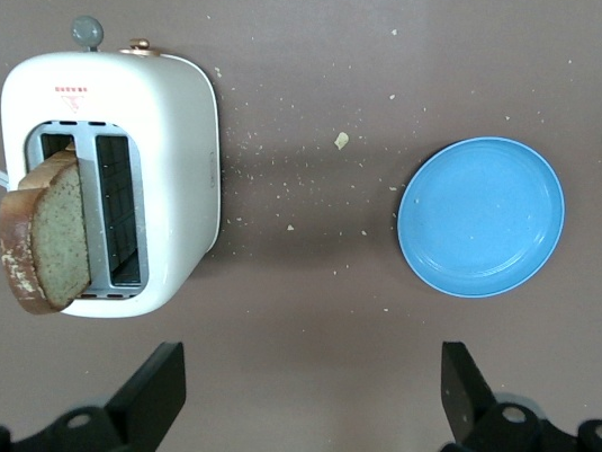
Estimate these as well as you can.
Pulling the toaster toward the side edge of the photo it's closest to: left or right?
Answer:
left
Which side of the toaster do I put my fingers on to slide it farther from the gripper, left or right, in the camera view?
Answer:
right
